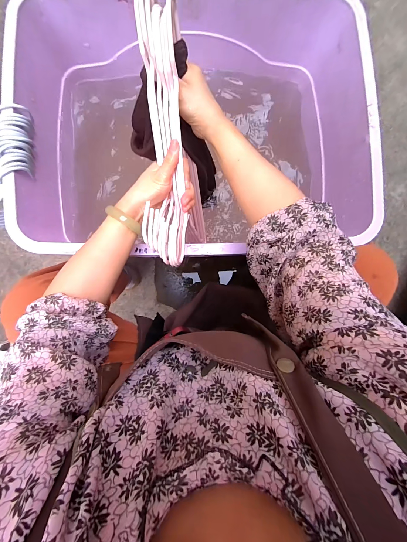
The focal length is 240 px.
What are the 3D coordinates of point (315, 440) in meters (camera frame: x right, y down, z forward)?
(0.073, 0.113, 0.166)

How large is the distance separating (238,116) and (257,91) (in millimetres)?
100

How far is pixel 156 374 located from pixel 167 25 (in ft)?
1.225

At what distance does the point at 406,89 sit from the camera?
107.5 cm

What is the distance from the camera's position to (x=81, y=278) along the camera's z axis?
0.317 m

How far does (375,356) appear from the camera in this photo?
7.13 inches

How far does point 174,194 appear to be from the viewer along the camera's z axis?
0.372 metres

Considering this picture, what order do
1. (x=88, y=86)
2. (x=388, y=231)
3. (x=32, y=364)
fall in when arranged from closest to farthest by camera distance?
(x=32, y=364), (x=88, y=86), (x=388, y=231)

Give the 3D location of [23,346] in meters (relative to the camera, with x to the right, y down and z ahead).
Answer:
(-0.201, 0.084, 0.259)

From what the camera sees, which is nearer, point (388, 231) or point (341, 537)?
point (341, 537)

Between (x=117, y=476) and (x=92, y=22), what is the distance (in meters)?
0.869

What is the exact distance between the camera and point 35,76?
490 millimetres

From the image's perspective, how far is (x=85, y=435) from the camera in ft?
0.566

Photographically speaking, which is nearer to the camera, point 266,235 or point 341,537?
point 341,537

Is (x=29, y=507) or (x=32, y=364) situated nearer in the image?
(x=29, y=507)

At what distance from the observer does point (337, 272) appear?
0.861 ft

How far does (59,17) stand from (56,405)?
0.768 m

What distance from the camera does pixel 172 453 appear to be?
0.620ft

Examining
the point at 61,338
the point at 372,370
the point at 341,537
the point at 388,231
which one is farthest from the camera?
the point at 388,231

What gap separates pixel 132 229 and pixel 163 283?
1.678ft

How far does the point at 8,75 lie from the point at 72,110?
8.02 inches

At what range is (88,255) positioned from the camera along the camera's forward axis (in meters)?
0.330

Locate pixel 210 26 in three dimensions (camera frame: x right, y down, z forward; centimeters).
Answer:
(1.3, -55.4, 54.1)
